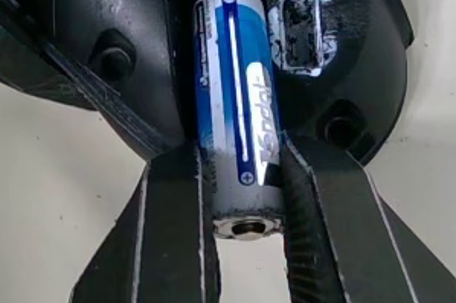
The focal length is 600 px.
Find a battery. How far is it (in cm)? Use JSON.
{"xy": [237, 116], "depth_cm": 9.8}
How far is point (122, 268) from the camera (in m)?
0.066
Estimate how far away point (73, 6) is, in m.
0.112
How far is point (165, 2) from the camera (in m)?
0.109
